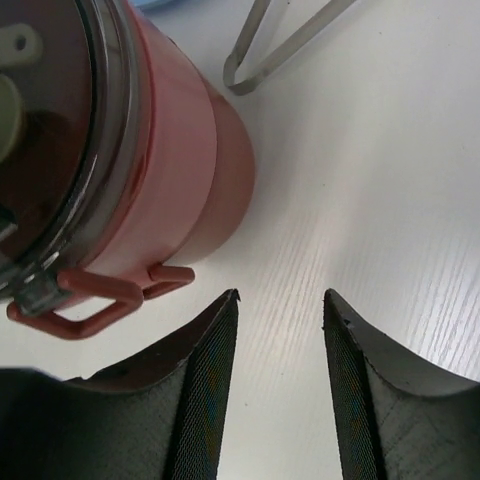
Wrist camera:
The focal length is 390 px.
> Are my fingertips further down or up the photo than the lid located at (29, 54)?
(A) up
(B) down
(B)
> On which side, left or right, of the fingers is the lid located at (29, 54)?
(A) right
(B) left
(B)
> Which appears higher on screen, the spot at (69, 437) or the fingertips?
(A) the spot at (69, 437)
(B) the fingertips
(B)
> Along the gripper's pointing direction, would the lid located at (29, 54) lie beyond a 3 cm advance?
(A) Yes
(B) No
(A)
